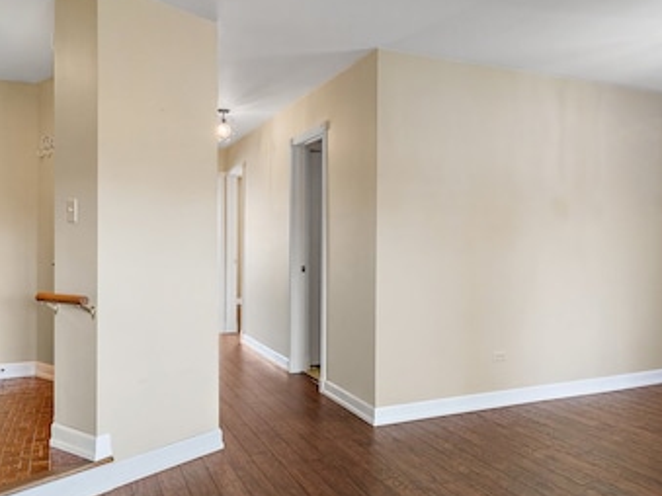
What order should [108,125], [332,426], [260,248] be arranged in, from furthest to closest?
[260,248], [332,426], [108,125]

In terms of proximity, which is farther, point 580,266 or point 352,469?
point 580,266

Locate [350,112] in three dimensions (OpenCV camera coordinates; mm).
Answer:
(145, -994, 4174)

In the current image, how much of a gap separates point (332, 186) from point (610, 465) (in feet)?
8.53

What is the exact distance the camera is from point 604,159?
4706mm

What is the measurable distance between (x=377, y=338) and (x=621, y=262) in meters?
2.36

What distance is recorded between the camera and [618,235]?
4.78 m

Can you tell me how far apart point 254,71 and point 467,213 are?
6.21ft

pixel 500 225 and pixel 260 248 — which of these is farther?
pixel 260 248

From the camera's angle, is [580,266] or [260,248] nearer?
[580,266]

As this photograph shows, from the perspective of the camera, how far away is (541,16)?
3.26m

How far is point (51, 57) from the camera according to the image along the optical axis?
4015mm

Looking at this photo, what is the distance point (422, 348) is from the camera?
13.2ft

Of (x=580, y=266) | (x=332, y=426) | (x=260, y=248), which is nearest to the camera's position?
(x=332, y=426)

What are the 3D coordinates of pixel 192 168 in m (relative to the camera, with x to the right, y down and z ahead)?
(-0.78, -0.45, 3.25)

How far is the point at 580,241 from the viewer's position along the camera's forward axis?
15.2ft

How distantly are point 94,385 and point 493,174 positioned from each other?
3.00 metres

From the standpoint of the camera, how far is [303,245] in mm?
5312

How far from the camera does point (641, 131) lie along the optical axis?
4862 millimetres

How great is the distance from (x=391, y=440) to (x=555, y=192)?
2319 mm

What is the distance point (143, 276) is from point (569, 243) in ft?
10.7

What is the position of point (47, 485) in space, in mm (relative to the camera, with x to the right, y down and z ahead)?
(-1278, 1069, 2653)

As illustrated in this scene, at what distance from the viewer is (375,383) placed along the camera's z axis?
12.7ft
